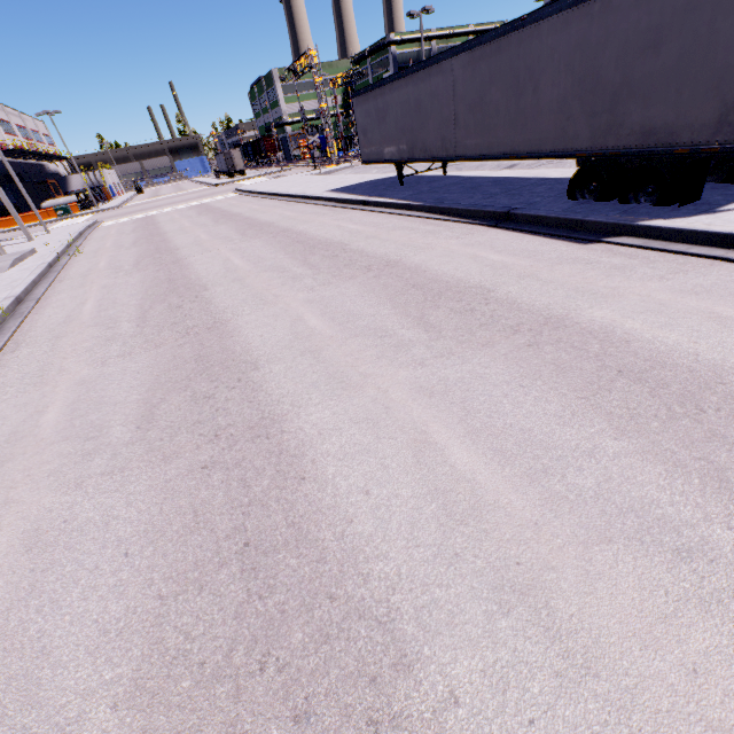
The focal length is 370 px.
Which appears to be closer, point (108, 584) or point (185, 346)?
point (108, 584)

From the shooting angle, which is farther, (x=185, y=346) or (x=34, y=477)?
(x=185, y=346)

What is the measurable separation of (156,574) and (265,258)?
8769 mm

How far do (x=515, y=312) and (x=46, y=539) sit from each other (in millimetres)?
5588

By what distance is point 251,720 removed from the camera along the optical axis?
1868 millimetres

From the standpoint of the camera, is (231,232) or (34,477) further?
(231,232)

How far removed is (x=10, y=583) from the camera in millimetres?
2797

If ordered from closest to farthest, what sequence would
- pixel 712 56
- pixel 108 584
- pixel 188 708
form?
1. pixel 188 708
2. pixel 108 584
3. pixel 712 56

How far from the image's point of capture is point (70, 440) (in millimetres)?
4270

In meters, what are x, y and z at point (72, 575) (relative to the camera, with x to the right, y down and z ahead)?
(-2.21, 1.57, 2.76)

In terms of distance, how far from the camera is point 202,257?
38.2 feet

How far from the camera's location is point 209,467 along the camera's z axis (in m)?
3.50

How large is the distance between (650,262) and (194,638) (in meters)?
7.22

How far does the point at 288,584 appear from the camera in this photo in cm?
242

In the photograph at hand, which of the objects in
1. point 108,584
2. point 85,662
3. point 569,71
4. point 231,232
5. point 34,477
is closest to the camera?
point 85,662

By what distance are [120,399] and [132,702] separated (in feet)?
12.3

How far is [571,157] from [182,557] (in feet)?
33.6

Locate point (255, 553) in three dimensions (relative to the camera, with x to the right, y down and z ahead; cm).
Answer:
(-81, 135, 266)

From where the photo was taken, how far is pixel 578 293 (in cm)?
522

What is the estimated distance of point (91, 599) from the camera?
2.57 metres

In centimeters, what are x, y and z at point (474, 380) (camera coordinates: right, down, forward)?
(115, 14, 393)

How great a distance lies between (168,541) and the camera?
2867 mm

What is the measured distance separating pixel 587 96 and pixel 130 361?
10.1 metres
